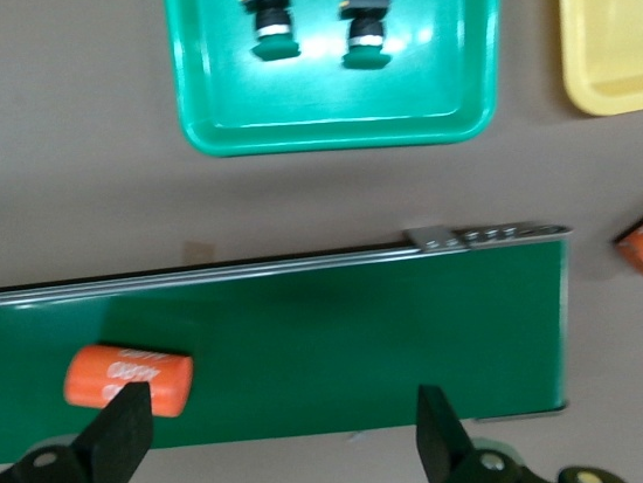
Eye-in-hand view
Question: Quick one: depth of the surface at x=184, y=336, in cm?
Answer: About 36.3 cm

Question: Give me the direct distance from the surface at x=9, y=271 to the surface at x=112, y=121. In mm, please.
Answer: About 181 mm

